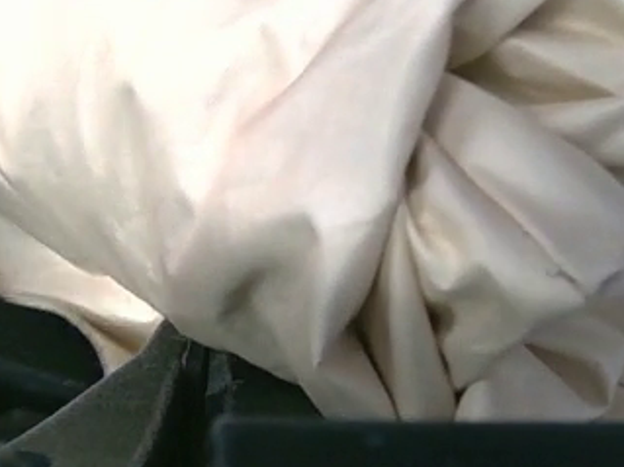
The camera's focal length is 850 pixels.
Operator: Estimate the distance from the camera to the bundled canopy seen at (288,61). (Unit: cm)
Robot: 7.5
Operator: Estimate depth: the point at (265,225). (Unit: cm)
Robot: 7.5
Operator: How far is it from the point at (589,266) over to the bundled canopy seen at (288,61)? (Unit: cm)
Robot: 3.5
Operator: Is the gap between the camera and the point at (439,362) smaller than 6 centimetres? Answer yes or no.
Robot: no
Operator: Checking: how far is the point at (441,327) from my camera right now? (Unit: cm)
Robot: 8.4
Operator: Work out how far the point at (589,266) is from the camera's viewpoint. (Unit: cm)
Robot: 8.3
